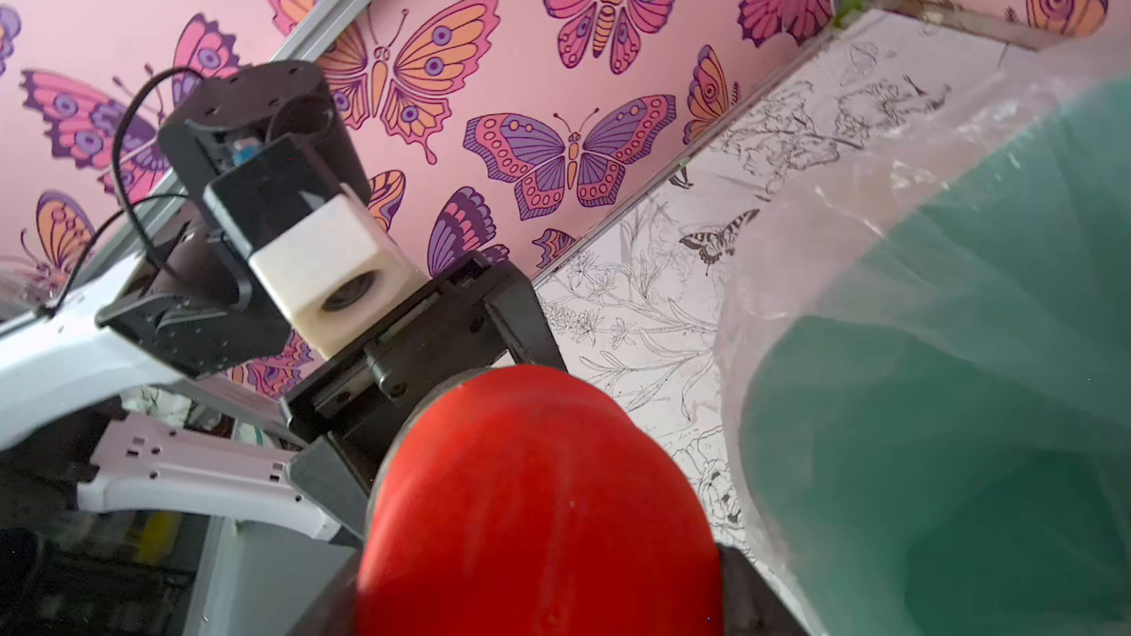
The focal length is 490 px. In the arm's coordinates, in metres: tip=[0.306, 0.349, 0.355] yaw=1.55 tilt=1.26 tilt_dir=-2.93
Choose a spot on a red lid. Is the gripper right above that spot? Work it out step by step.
Red lid: pixel (538, 583)
Going straight down, the gripper lands at: (546, 580)
Offset right in the picture ≈ 0.008 m
Offset up in the picture ≈ -0.004 m
Picture right, in the arm's axes = (cos(yaw), sin(yaw)) = (cos(1.55), sin(1.55)) = (0.021, 1.000)
Picture up, in the arm's axes = (-sin(yaw), cos(yaw)) = (-1.000, 0.021)
Move = offset right × picture right + offset up × picture up = 0.008 × (0.021, 1.000) + (-0.004) × (-1.000, 0.021) = (0.004, 0.008) m
New position = tip + move = (0.306, 0.349) + (0.004, 0.008) = (0.310, 0.357) m
Distance to move = √(0.004² + 0.008²) = 0.009 m
Lined up (within 0.02 m)? 0.009 < 0.02, so yes
